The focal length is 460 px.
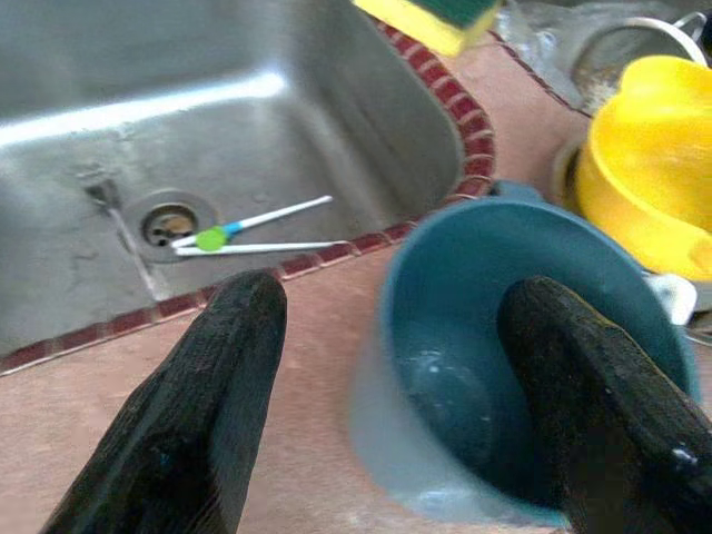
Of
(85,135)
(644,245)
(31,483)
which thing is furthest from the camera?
(85,135)

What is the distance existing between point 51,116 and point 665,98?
49.5cm

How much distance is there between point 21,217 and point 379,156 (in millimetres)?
327

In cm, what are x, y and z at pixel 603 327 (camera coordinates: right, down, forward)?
(4.2, 1.1, 7.5)

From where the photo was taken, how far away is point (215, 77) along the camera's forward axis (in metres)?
0.469

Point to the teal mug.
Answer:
(462, 378)

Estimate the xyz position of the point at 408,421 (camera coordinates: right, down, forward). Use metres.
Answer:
(0.012, 0.036, 0.102)

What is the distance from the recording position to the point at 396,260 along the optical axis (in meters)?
0.116

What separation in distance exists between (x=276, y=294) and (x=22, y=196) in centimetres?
42.8

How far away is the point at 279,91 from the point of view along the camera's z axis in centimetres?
49.1

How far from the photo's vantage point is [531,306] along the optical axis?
90 millimetres

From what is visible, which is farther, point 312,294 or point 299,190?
point 299,190

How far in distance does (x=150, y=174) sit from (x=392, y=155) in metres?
0.238

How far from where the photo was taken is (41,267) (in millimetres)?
377

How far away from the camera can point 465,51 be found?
34.2 centimetres

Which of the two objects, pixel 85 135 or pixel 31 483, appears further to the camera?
pixel 85 135

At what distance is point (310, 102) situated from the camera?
1.582ft

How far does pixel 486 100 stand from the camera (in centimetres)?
31.5
